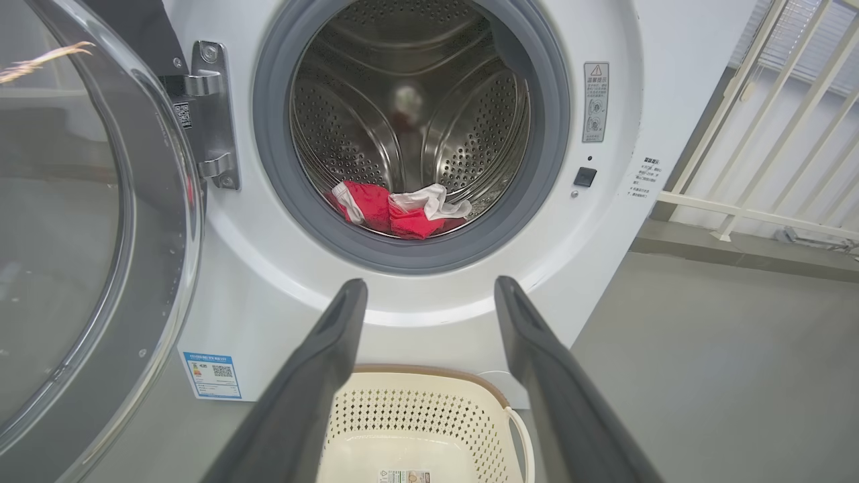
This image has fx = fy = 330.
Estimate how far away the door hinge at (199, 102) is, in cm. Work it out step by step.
Physical span ≈ 11.1 cm
Edge pixels: (193, 45), (209, 178)
Span in the image = √((209 − 193)² + (178 − 45)²) = 134 px
Depth = focal length × physical span / span in the image = 330 × 11.1 / 134 = 27.3 cm
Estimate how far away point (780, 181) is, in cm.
124.9
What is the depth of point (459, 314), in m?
0.486
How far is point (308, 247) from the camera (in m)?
0.398
